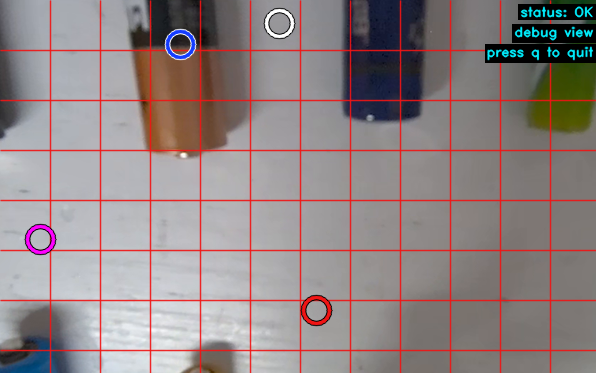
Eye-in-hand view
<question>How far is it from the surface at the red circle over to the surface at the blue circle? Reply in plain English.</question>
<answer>Measured point to point, the surface at the red circle and the surface at the blue circle are 53 millimetres apart.</answer>
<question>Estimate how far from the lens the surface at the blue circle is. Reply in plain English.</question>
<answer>The z-distance from the camera to the surface at the blue circle is 78 millimetres.</answer>
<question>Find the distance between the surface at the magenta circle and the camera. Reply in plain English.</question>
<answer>The depth of the surface at the magenta circle is 103 millimetres.</answer>
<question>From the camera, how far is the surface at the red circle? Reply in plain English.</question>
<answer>In camera coordinates, the surface at the red circle has a depth of 98 millimetres.</answer>
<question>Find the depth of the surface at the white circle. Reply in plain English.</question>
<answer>The distance between the camera and the surface at the white circle comes out to 87 millimetres.</answer>
